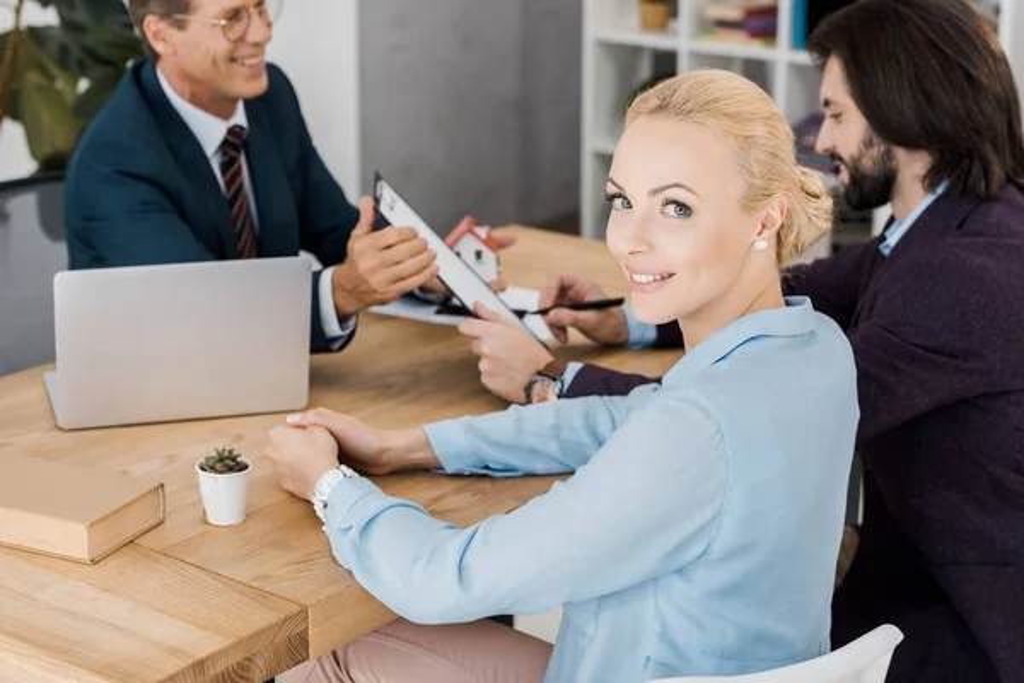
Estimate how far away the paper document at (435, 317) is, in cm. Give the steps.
Edge pixels: (370, 310), (553, 340)
Physical span ≈ 31.8 cm
Span in the image = sqrt((553 - 370)^2 + (340 - 310)^2) = 185 px
Focal length ≈ 1630 px
Depth = focal length * physical span / span in the image = 1630 * 31.8 / 185 = 280.2 cm
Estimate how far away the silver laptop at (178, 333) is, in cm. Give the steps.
Edge pixels: (55, 352), (310, 335)
Physical span ≈ 34.1 cm
Span in the image = sqrt((310 - 55)^2 + (352 - 335)^2) = 256 px
Depth = focal length * physical span / span in the image = 1630 * 34.1 / 256 = 217.1 cm
